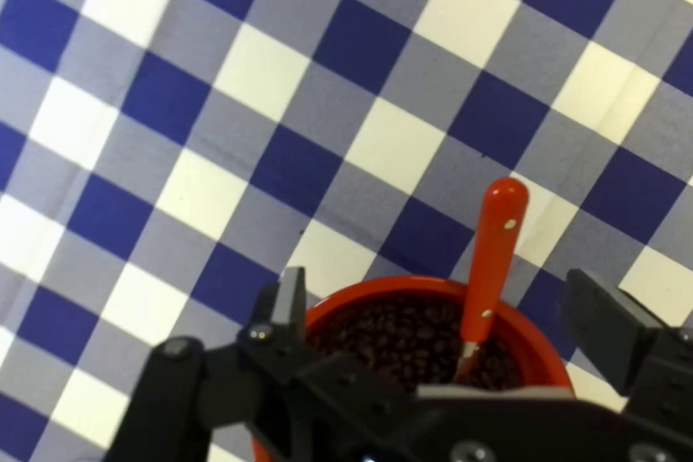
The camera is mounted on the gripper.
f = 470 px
How far should the jaws open to grab the red handle (m)? Answer in JSON.
Answer: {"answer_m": 0.016}
Estimate the distance from the camera to the red handle. I need it in m. Answer in JSON.
Answer: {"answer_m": 0.175}
